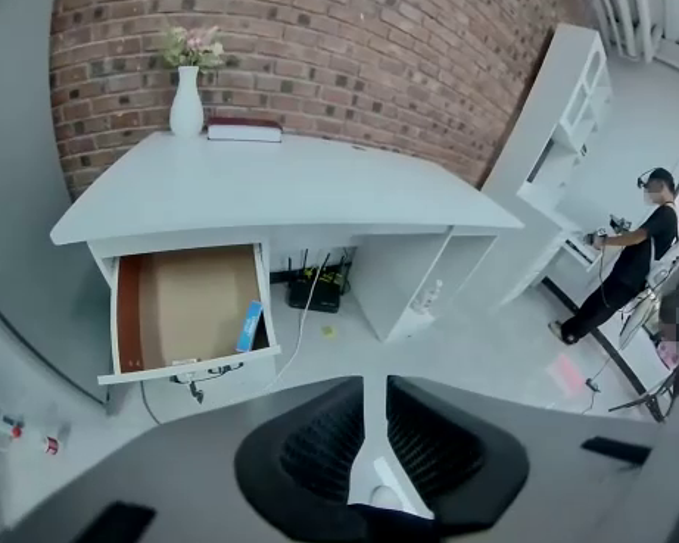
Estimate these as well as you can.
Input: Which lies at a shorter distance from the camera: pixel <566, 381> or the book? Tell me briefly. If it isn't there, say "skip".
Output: The book, it seems.
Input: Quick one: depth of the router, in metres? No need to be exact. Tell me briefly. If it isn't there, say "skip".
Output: Somewhere near 1.3 meters.
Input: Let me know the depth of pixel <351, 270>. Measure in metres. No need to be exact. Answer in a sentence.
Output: Its depth is about 1.4 meters.
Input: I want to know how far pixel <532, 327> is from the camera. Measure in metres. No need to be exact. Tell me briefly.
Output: About 1.5 meters from the camera.
